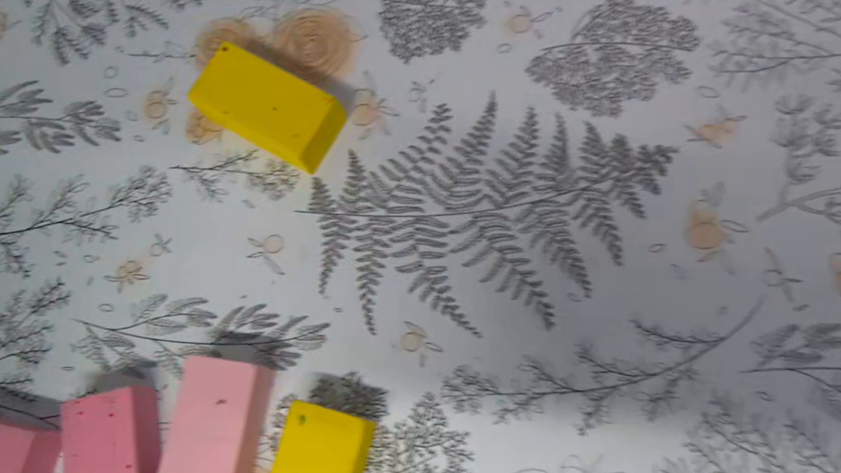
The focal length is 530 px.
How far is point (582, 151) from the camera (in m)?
0.227
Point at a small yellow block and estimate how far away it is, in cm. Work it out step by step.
Position in the image: (250, 95)
Opposite edges: (204, 71), (333, 141)
Span in pixels = √((333 − 204)² + (141 − 71)²) = 147 px
Real span ≈ 6.4 cm
Distance from the camera = focal length × real span ÷ span in pixels = 530 × 6.4 ÷ 147 = 23.1 cm
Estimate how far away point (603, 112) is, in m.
0.230
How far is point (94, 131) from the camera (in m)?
0.246
